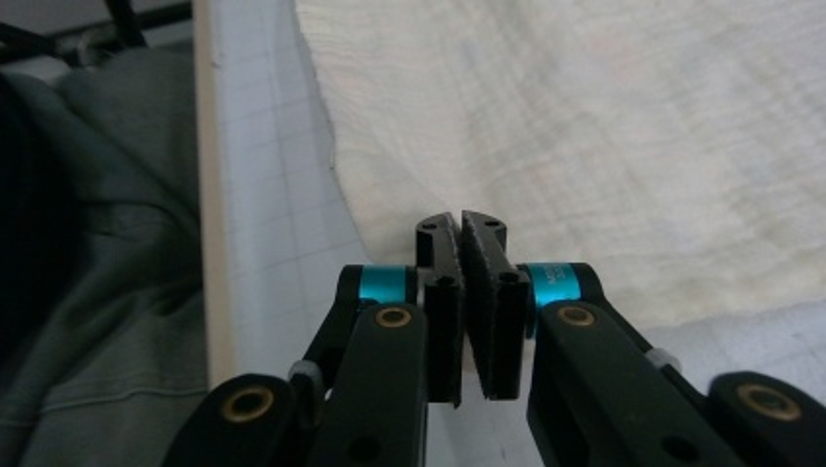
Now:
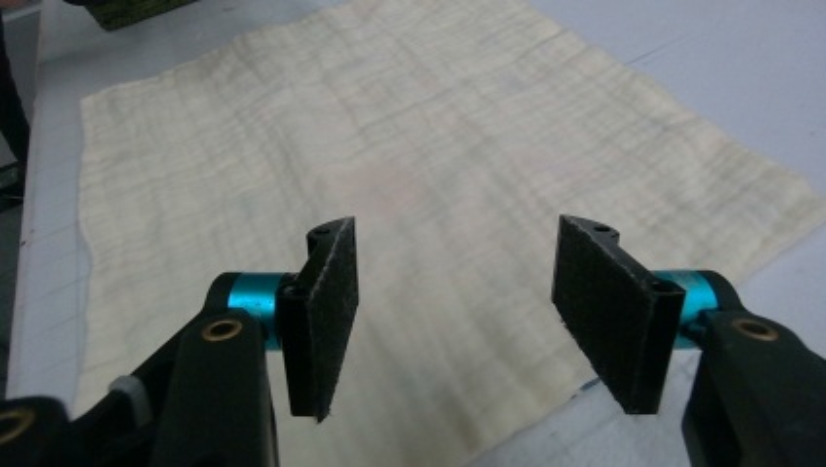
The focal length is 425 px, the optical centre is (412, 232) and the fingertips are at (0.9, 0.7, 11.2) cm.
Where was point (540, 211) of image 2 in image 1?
[807, 107]
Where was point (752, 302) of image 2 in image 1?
out of view
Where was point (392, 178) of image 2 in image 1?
[620, 52]
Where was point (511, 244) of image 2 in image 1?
[768, 137]
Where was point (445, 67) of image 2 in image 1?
out of view
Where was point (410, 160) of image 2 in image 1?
[638, 38]
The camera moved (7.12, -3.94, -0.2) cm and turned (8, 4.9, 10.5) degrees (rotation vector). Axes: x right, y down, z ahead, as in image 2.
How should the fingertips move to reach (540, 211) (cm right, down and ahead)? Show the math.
Same point in image 1: (807, 107)
Lens distortion: small
Corrected for the turn = (807, 107) rotated by (-8, -4.9, -10.5) degrees = (710, 116)
Parallax in x = 710 − 540 = 170 px
Pixels from centre = 710 − 412 = 298 px
Depth = (focal length × move right − pixels from centre × move ahead) / parallax = (425 × 7.12 − 298 × (-0.2)) / 170 = (3026 − (-59.6)) / 170 = 3085.6 / 170 = 18.2 cm
Right of the camera = (x − centre x) × depth / focal length = (540 − 412) × 18.2 / 425 = 5.5 cm
Down from the camera = (y − centre y) × depth / focal length = (211 − 232) × 18.2 / 425 = -0.9 cm
Offset = (right, down, depth) − fingertips = (5.5, -0.9, 18.2) − (0.9, 0.7, 11.2) = (4.6, -1.6, 7.0) cm
Would the fingertips close on that exact spot? no
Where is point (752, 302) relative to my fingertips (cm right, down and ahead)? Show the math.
Same point in image 1: out of view, so can't triangulate
Depth ≈ 14.6 cm
Right of the camera = (x − centre x) × depth / focal length = (752 − 412) × 14.6 / 425 = 11.7 cm
Down from the camera = (y − centre y) × depth / focal length = (302 − 232) × 14.6 / 425 = 2.4 cm
Offset = (right, down, depth) − fingertips = (11.7, 2.4, 14.6) − (0.9, 0.7, 11.2) = (10.8, 1.7, 3.4) cm
Would the fingertips close on that exact spot? no
